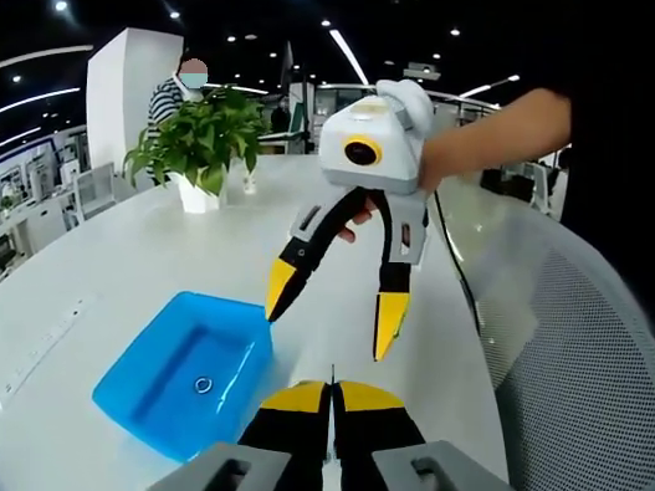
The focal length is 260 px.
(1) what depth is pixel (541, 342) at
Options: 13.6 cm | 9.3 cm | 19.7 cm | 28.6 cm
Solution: 19.7 cm
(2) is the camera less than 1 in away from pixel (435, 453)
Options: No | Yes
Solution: No
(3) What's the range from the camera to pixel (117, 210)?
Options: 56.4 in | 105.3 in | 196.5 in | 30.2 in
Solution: 30.2 in
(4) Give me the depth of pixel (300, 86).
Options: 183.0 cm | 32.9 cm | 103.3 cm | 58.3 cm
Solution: 183.0 cm
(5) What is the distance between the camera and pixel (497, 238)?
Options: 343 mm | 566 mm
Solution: 343 mm
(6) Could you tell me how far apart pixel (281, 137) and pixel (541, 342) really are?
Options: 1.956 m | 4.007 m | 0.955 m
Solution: 1.956 m
